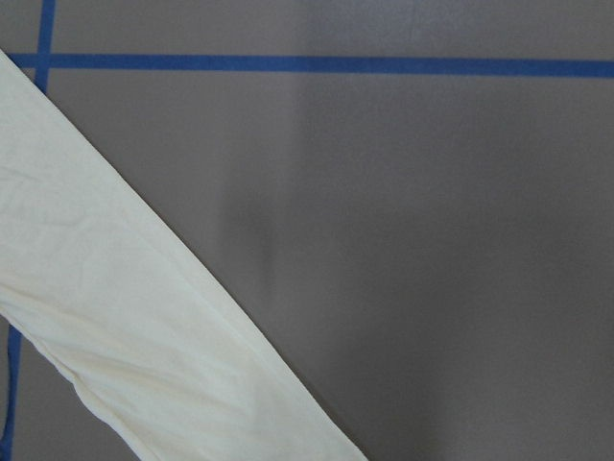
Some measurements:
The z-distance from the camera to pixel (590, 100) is 25.1 centimeters.
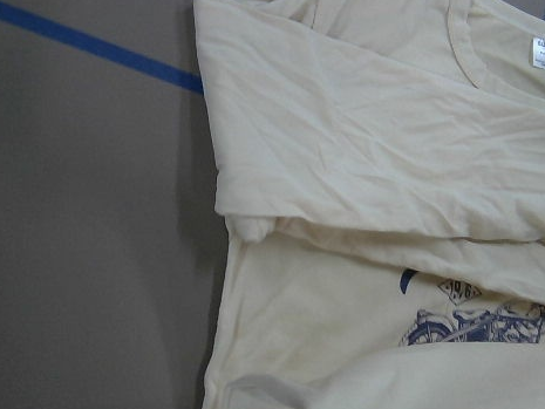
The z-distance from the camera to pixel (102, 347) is 30.1 centimeters.
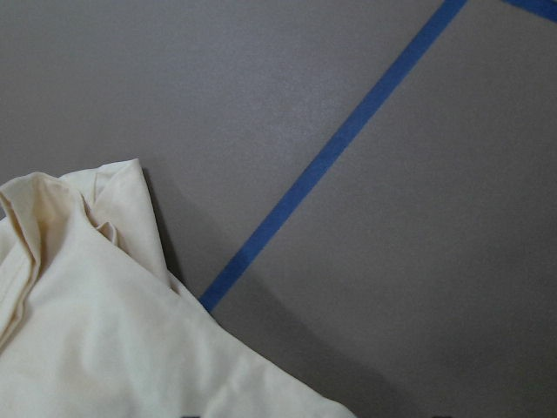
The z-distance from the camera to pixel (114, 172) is 24.5 centimeters.
